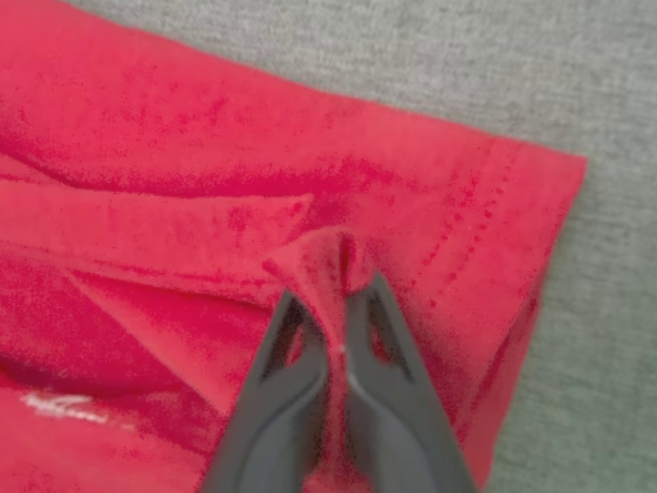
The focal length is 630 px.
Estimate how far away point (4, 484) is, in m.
0.15
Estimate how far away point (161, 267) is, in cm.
13.5
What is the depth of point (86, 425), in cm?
13.9
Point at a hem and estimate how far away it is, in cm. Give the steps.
Location: (538, 243)
Edge pixels: (414, 282), (535, 322)
Apparent size = sqrt((535 - 414)^2 + (322 - 282)^2) = 127 px
Physical size: about 2.5 cm
Depth = focal length * physical size / apparent size = 630 * 2.5 / 127 = 12.4 cm
